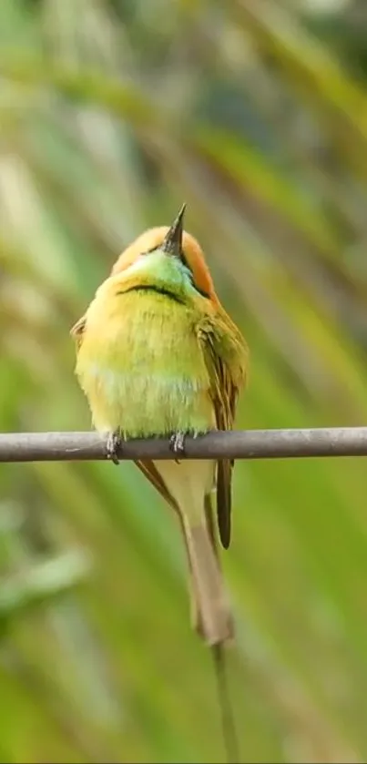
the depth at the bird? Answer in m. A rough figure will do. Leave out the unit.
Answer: 0.64
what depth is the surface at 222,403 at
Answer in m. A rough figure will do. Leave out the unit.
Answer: 0.65
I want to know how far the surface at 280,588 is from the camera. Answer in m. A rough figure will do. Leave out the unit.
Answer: 0.80
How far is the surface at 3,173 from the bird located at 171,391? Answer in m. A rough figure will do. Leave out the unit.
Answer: 0.25
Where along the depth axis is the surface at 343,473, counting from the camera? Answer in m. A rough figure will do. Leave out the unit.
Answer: 0.72
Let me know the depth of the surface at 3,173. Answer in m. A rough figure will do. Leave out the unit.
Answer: 0.85
